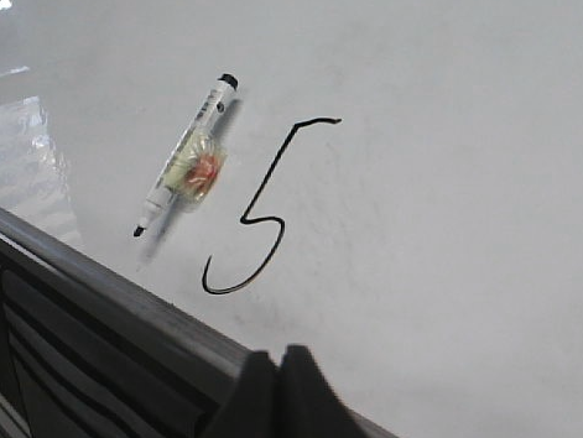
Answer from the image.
> I want to know how far the spot at x=307, y=364 is from the whiteboard @ x=473, y=194. (Unit: millimeters)
~226 mm
> The spot at x=535, y=62 vs the spot at x=425, y=420, which is nearer the lens?
the spot at x=425, y=420
> Please determine how far apart the spot at x=407, y=246 and the spot at x=48, y=333 are. (Unit: millimeters)
~412 mm
> Quick one: the spot at x=48, y=333 nearer the lens than the spot at x=333, y=291?
no
> More than 230 mm between the camera and the whiteboard @ x=473, y=194?
yes
> Is the spot at x=307, y=364 at less than 200 mm from the camera?
yes
> Depth-wise, which is further back, the spot at x=25, y=123 or the spot at x=407, y=246?
the spot at x=25, y=123
